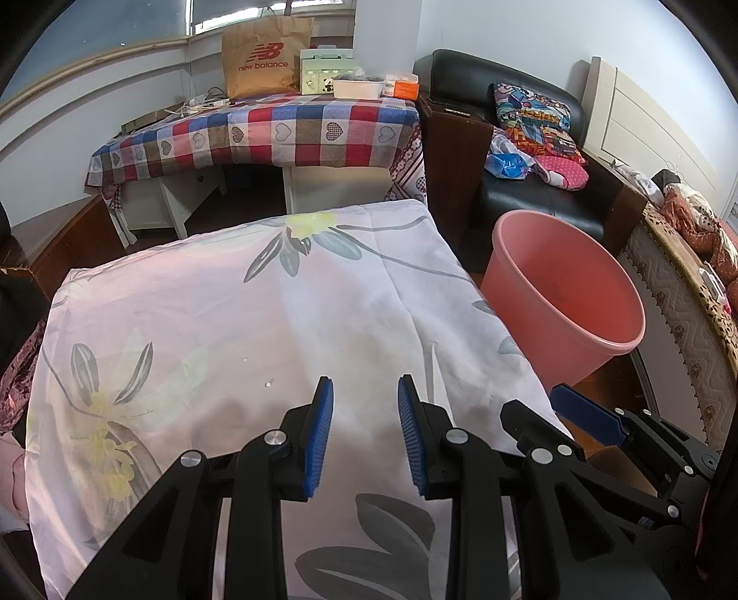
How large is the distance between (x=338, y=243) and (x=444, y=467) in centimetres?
24.4

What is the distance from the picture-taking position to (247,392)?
18.9 cm

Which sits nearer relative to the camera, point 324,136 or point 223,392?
point 223,392

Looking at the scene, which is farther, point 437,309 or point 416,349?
point 437,309

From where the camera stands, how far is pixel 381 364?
8.31 inches

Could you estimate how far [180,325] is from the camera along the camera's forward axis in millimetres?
218

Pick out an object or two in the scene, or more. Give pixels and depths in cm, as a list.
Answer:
- cloth-covered table (240, 323): 22.5 cm
- checked table (258, 134): 68.3 cm
- armchair (531, 199): 74.7 cm

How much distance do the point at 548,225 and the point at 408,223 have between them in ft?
0.709

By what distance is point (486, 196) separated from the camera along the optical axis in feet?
2.428

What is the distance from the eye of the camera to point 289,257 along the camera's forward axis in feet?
0.873

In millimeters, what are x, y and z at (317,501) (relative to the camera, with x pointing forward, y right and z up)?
(146, -31, -116)

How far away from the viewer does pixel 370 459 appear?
16.5 cm

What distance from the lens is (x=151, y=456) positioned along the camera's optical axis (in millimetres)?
144

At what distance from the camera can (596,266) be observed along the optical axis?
1.019ft

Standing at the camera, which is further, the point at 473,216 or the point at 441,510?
the point at 473,216

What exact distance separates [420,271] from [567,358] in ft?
0.572

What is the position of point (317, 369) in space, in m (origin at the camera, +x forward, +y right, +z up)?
(0.205, -0.037, -0.041)

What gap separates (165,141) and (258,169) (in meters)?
0.655
